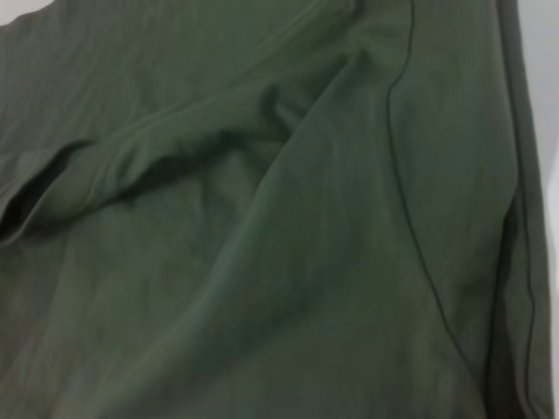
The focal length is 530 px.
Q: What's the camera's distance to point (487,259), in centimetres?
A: Looks like 22.7 centimetres.
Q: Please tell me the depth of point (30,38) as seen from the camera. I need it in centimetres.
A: Looks like 53.6 centimetres.
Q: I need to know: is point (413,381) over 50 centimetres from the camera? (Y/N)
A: N
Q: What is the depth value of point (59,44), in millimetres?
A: 498 millimetres.
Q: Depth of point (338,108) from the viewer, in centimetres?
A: It's about 30.1 centimetres away.
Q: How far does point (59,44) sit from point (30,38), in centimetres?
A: 6.2 centimetres
